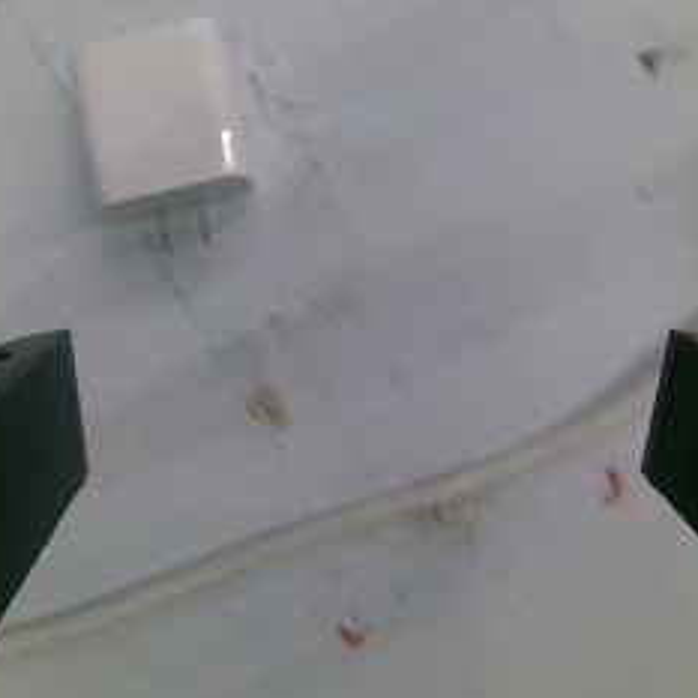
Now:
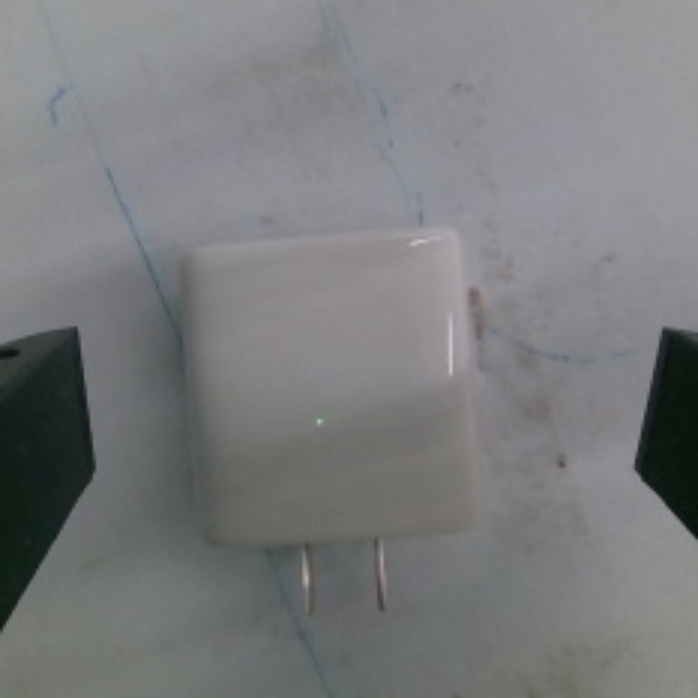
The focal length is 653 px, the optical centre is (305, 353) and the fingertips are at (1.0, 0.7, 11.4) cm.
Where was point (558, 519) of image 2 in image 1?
[319, 200]
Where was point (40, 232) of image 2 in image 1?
out of view
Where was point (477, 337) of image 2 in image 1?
[258, 100]
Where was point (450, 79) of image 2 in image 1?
out of view
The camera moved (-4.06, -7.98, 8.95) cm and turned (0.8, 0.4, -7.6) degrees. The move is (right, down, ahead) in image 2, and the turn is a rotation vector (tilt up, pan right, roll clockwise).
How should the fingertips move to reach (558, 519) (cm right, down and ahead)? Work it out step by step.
Match in image 1: (319, 200)
Lens distortion: small
With the camera's turn undone = (319, 200) rotated by (-0.8, -0.4, 7.6) degrees = (334, 212)
Shift in y = 212 - 519 = -307 px
Pixels from centre = 212 - 353 = -141 px
Depth = (focal length * move down - pixels from centre * move ahead) / shift = (653 * (-7.98) - (-141) * 8.95) / (-307) = (-5210.94 - (-1261.95)) / (-307) = -3948.99 / (-307) = 12.9 cm
Right of the camera = (x - centre x) * depth / focal length = (558 - 305) * 12.9 / 653 = 5.0 cm
Down from the camera = (y - centre y) * depth / focal length = (519 - 353) * 12.9 / 653 = 3.3 cm
From the fingertips = (right, down, depth) - fingertips = (5.0, 3.3, 12.9) - (1.0, 0.7, 11.4) = (4.0, 2.6, 1.5) cm
Between the fingers? no
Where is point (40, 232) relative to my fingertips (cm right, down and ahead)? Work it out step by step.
Match in image 1: out of view, so can't triangulate
Depth by eye: about 13.6 cm
Right of the camera = (x - centre x) * depth / focal length = (40 - 305) * 13.6 / 653 = -5.5 cm
Down from the camera = (y - centre y) * depth / focal length = (232 - 353) * 13.6 / 653 = -2.5 cm
From the fingertips = (right, down, depth) - fingertips = (-5.5, -2.5, 13.6) - (1.0, 0.7, 11.4) = (-6.5, -3.2, 2.2) cm
Between the fingers? no
